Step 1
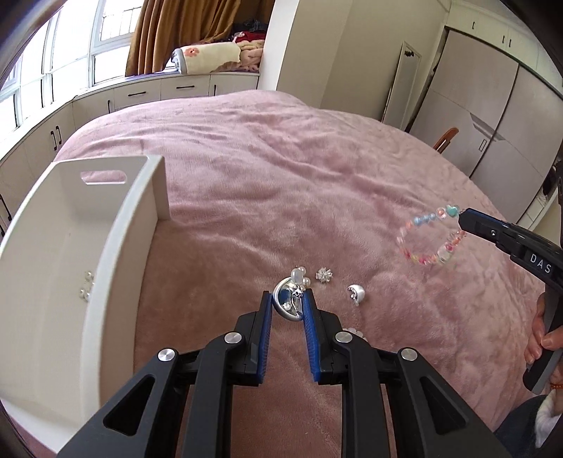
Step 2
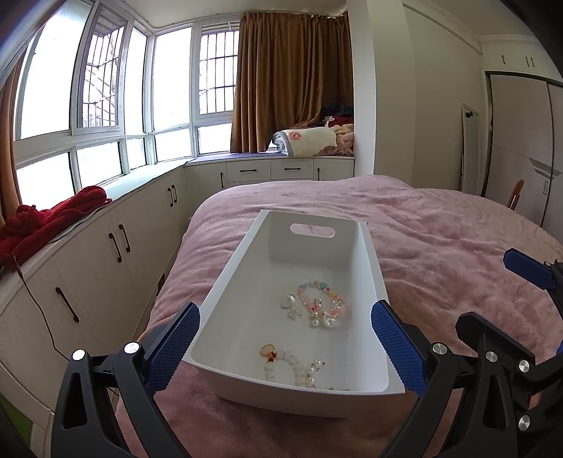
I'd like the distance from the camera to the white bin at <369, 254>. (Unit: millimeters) About 272 millimeters.
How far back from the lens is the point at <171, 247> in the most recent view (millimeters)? About 1283 millimeters.
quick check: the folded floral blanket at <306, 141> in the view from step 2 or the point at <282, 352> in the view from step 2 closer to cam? The point at <282, 352> in the view from step 2.
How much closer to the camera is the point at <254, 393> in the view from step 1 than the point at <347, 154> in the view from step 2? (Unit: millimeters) 1569 millimeters.
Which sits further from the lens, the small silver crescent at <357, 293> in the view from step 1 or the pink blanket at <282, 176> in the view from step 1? The pink blanket.
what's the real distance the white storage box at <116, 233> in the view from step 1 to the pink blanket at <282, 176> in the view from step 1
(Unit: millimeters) About 292 millimeters.
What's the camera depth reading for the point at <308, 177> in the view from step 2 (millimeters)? About 1734 millimeters.
